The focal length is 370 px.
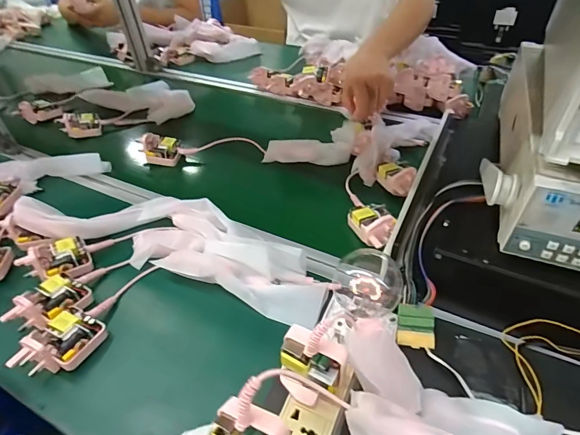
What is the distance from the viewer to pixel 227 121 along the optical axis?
164.4 cm

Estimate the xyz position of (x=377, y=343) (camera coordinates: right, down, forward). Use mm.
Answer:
(83, 119, 352)

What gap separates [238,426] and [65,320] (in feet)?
1.00

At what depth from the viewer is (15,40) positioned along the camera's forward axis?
1.39 meters

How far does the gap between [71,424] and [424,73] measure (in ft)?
2.86

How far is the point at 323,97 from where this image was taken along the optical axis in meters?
0.86

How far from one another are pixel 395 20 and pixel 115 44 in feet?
2.90

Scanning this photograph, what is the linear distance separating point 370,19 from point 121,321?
1029mm

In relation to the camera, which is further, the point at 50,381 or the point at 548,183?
the point at 50,381

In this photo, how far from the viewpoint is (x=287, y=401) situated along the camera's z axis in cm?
36.9

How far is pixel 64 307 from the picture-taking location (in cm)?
46.9

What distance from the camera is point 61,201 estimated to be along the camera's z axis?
71.2 cm

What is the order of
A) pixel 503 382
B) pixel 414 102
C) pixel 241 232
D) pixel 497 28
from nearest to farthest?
1. pixel 503 382
2. pixel 241 232
3. pixel 414 102
4. pixel 497 28

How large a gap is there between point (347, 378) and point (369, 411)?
0.07m

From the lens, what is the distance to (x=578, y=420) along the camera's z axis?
385 millimetres

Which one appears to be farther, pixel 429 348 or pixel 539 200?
pixel 429 348

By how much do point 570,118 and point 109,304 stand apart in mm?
538

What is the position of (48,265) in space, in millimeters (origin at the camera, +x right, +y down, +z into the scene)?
(-342, 69, 526)

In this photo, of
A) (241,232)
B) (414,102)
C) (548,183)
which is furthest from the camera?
(414,102)

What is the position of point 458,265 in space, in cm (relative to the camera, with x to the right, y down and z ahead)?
(19.7, 5.7, 43.6)

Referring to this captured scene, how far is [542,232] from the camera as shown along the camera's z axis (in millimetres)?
350

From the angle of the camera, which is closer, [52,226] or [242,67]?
[52,226]

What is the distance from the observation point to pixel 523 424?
304 millimetres
